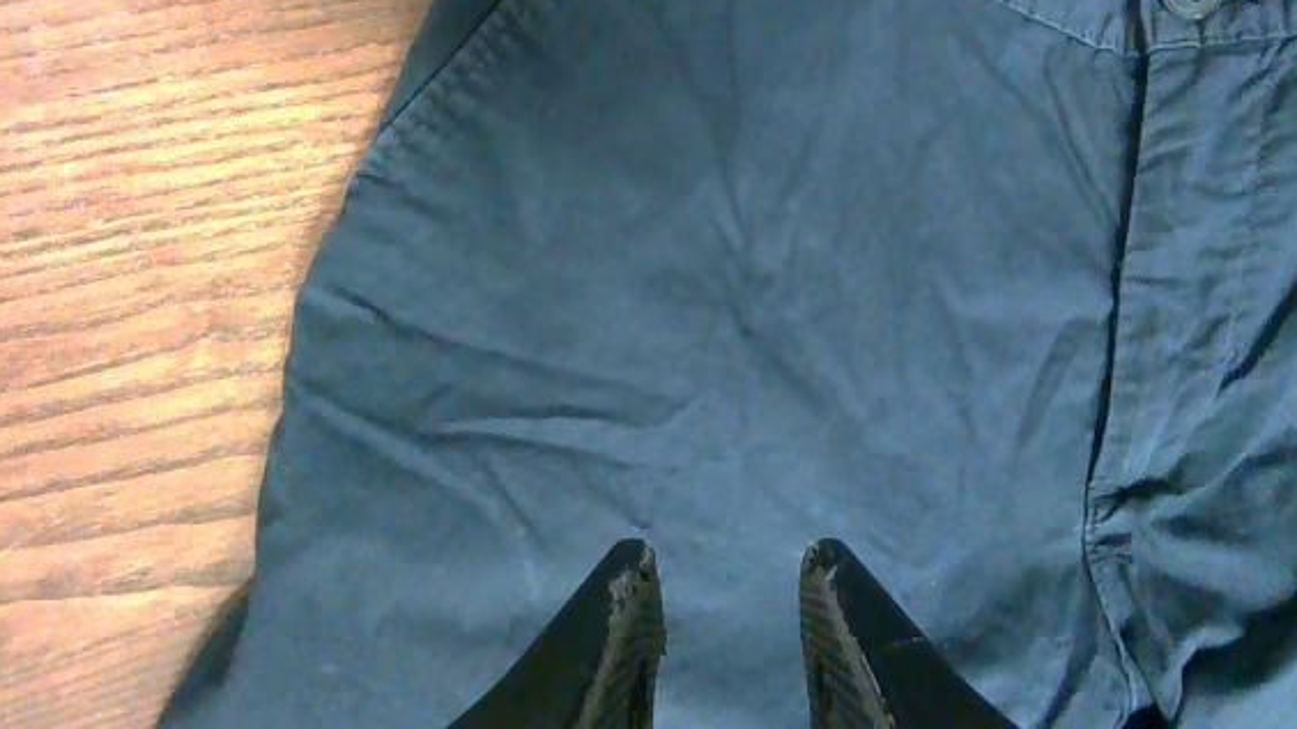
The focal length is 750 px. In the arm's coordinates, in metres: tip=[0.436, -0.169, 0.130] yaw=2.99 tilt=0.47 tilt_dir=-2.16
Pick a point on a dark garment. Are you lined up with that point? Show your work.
Dark garment: at (898, 233)
Going straight down, the gripper lands at: (632, 411)
Offset right in the image ≈ 0.085 m
Offset up in the image ≈ 0.058 m
Image right, in the arm's axes = (cos(yaw), sin(yaw)) = (cos(2.99), sin(2.99)) = (-0.989, 0.151)
Image up, in the arm's axes = (-sin(yaw), cos(yaw)) = (-0.151, -0.989)
Move = offset right × image right + offset up × image up = 0.085 × (-0.989, 0.151) + 0.058 × (-0.151, -0.989) = (-0.093, -0.045) m
New position = tip + move = (0.436, -0.169) + (-0.093, -0.045) = (0.343, -0.214) m
Distance to move = √((-0.093)² + (-0.045)²) = 0.103 m
Lined up (within 0.02 m)? 0.103 ≥ 0.02, so no
